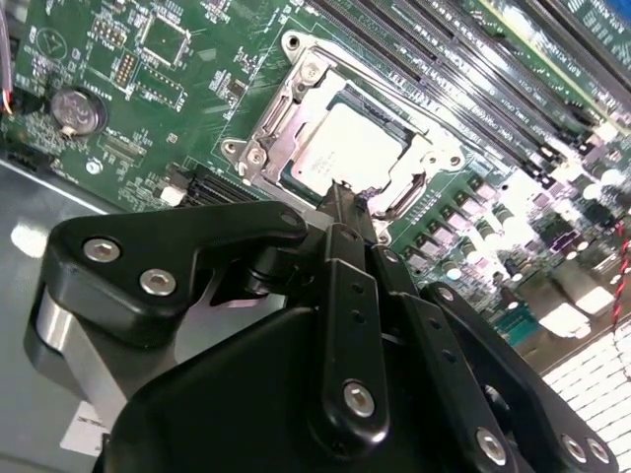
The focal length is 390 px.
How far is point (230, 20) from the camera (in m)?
0.159
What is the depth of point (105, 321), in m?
0.069
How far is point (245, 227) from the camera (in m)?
0.099
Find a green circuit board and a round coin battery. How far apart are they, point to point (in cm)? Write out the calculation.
Green circuit board: at (119, 148), depth ~ 18.9 cm
Round coin battery: at (80, 110), depth ~ 17.3 cm
Gap in the image plane ~ 1.7 cm
Depth gap = 18.9 - 17.3 = 1.6 cm
Distance = sqrt(gap in the image plane**2 + depth gap**2) = sqrt(1.7**2 + 1.6**2) = 2.3 cm
